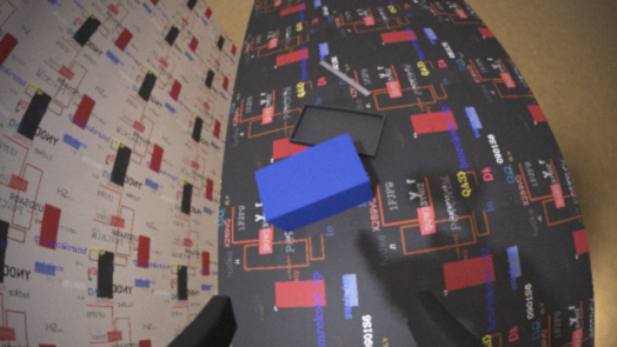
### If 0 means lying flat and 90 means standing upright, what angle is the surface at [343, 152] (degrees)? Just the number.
0

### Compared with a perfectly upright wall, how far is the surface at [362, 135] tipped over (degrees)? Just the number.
90

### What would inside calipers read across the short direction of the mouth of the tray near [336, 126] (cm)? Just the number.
6.9

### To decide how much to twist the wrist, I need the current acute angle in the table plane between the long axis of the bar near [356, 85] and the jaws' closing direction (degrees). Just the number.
53

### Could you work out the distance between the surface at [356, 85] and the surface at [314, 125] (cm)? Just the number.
10.3

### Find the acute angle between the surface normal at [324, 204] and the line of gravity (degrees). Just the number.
89

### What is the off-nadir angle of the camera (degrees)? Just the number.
29

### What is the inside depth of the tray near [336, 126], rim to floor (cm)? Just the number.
0.9

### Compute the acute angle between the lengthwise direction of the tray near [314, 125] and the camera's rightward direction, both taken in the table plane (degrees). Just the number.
20

